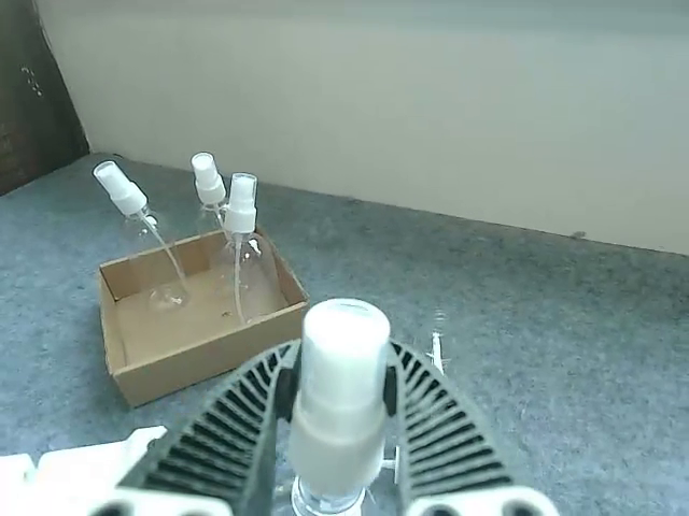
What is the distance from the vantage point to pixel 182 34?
0.565 m

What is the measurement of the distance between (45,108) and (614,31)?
71.0 centimetres

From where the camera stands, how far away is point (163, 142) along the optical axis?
27.00 inches

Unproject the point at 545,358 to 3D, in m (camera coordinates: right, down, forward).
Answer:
(0.147, 0.078, 0.381)

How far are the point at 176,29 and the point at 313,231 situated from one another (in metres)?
0.286

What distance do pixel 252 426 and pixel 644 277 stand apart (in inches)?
17.44

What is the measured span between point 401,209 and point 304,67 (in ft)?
0.620

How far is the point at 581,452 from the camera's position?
1.045ft

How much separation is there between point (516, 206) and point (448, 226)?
7.3cm

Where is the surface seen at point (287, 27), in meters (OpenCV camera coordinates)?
(-0.071, -0.239, 0.503)

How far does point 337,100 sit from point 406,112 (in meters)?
0.080

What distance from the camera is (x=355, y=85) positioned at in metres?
0.509

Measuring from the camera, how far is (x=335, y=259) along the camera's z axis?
19.74 inches

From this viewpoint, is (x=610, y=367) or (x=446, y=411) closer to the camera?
(x=446, y=411)

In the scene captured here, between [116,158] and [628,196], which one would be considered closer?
[628,196]

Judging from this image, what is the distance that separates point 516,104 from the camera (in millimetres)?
452

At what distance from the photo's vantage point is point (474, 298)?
44.1cm

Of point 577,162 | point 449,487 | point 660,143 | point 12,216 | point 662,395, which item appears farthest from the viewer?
point 12,216

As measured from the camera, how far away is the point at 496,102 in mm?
458

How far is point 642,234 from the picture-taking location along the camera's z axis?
18.50 inches

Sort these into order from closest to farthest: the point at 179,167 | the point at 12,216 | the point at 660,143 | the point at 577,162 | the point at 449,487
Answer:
the point at 449,487, the point at 660,143, the point at 577,162, the point at 12,216, the point at 179,167

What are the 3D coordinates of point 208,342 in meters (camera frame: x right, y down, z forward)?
(-0.111, 0.063, 0.363)

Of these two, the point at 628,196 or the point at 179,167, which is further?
the point at 179,167
